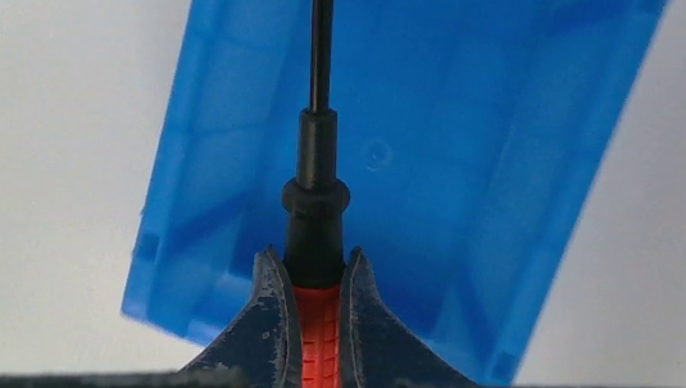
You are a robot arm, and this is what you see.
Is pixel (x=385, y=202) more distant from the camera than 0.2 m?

yes

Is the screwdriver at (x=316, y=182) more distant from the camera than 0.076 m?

yes

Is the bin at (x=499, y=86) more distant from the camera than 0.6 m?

no

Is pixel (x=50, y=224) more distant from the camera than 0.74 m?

no

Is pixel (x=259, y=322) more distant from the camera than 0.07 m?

yes

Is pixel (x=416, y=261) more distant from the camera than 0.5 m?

no

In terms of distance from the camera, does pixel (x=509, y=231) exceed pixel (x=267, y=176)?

no

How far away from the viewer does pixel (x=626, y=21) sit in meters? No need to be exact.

I'd say 0.18 m.

